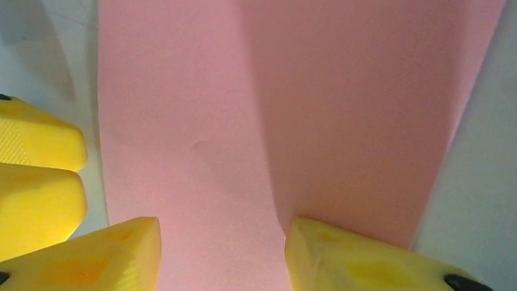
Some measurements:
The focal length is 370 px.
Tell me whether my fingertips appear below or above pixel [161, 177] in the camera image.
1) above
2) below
2
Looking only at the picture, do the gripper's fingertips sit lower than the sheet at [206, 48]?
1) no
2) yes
2
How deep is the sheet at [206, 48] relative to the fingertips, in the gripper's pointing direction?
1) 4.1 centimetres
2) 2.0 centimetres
2
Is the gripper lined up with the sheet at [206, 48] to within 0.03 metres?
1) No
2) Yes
1
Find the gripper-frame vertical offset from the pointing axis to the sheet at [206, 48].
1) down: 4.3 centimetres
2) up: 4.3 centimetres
2
